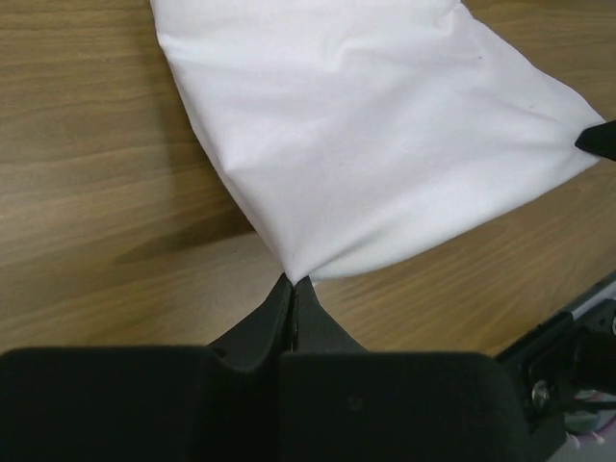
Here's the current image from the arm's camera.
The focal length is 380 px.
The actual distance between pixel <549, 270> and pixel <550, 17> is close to 27 cm.
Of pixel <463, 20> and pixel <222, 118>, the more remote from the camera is pixel <463, 20>.
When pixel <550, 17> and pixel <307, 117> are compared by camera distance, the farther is pixel <550, 17>.
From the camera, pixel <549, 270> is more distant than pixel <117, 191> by 21 cm.
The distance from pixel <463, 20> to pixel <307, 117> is 18 cm.
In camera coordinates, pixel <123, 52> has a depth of 19 cm.
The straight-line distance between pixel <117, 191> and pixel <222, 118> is 7 cm.
